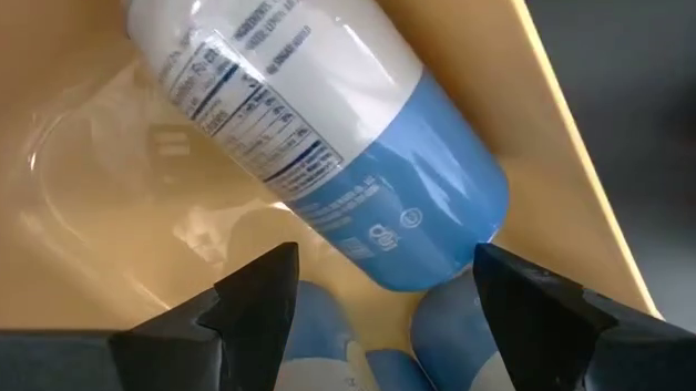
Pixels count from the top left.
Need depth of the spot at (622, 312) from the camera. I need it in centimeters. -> 6.3 centimeters
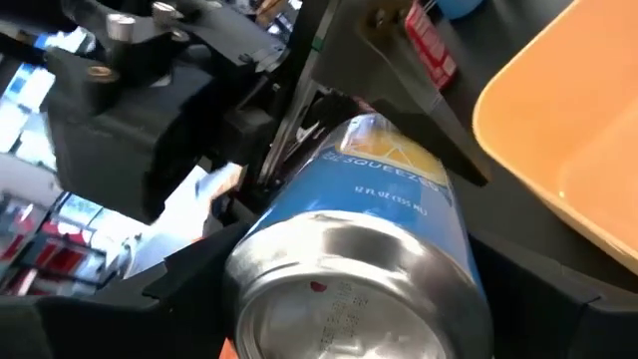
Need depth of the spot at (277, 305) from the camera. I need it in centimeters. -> 7.9 centimeters
